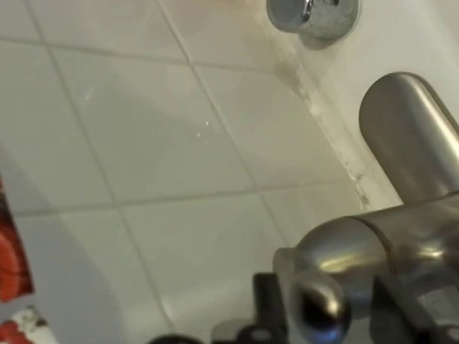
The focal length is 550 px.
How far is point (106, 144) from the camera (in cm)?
30.8
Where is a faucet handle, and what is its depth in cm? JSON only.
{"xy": [311, 4], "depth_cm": 38.9}
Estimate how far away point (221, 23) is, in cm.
45.3
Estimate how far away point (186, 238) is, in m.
0.305
